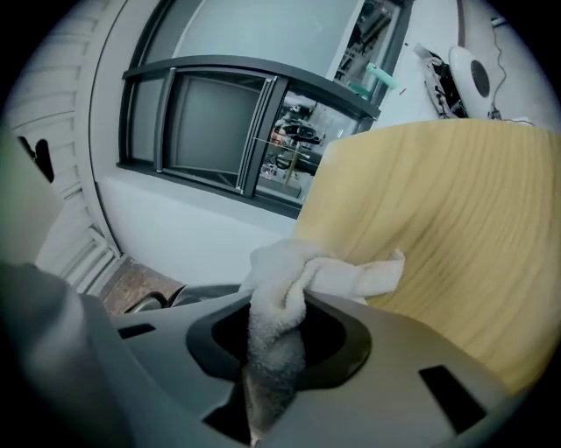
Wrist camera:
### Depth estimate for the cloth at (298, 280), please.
Around 9.6 cm

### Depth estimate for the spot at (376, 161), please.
Around 16.4 cm

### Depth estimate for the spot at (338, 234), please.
Around 22.2 cm

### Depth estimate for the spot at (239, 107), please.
Around 81.6 cm

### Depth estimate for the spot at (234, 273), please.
Around 105.8 cm

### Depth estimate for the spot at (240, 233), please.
Around 82.0 cm

